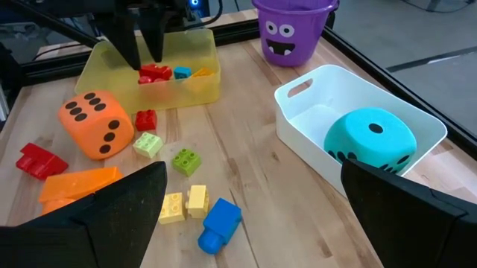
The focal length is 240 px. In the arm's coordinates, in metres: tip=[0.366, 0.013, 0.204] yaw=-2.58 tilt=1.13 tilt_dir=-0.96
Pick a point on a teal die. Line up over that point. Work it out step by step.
Teal die: pixel (370, 137)
Where the gripper would land: below the image
Error right in the image ~ 0.134 m
Error up in the image ~ 0.134 m
Image right, in the arm's axes = (cos(yaw), sin(yaw)) = (cos(-2.58), sin(-2.58)) = (-0.846, -0.533)
Image up, in the arm's axes = (-sin(yaw), cos(yaw)) = (0.533, -0.846)
Move = error right * image right + error up * image up = 0.134 * (-0.846, -0.533) + 0.134 * (0.533, -0.846) = (-0.042, -0.185) m
New position = tip + move = (0.366, 0.013) + (-0.042, -0.185) = (0.324, -0.172) m
Length of the move = sqrt((-0.042)**2 + (-0.185)**2) = 0.190 m
Lined up to begin with (within 0.02 m)? 0.190 >= 0.02, so no
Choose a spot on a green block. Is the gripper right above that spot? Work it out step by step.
Green block: pixel (186, 161)
Where the gripper would land: below the image
Error right in the image ~ -0.105 m
Error up in the image ~ 0.154 m
Image right, in the arm's axes = (cos(yaw), sin(yaw)) = (cos(-2.58), sin(-2.58)) = (-0.846, -0.533)
Image up, in the arm's axes = (-sin(yaw), cos(yaw)) = (0.533, -0.846)
Move = error right * image right + error up * image up = -0.105 * (-0.846, -0.533) + 0.154 * (0.533, -0.846) = (0.171, -0.074) m
New position = tip + move = (0.366, 0.013) + (0.171, -0.074) = (0.537, -0.061) m
Length of the move = sqrt(0.171**2 + (-0.074)**2) = 0.186 m
Lined up (within 0.02 m)? 0.186 >= 0.02, so no
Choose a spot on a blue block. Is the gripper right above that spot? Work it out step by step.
Blue block: pixel (222, 219)
Where the gripper would land: below the image
Error right in the image ~ -0.047 m
Error up in the image ~ 0.060 m
Image right, in the arm's axes = (cos(yaw), sin(yaw)) = (cos(-2.58), sin(-2.58)) = (-0.846, -0.533)
Image up, in the arm's axes = (-sin(yaw), cos(yaw)) = (0.533, -0.846)
Move = error right * image right + error up * image up = -0.047 * (-0.846, -0.533) + 0.060 * (0.533, -0.846) = (0.072, -0.026) m
New position = tip + move = (0.366, 0.013) + (0.072, -0.026) = (0.438, -0.013) m
Length of the move = sqrt(0.072**2 + (-0.026)**2) = 0.077 m
Lined up (within 0.02 m)? 0.077 >= 0.02, so no
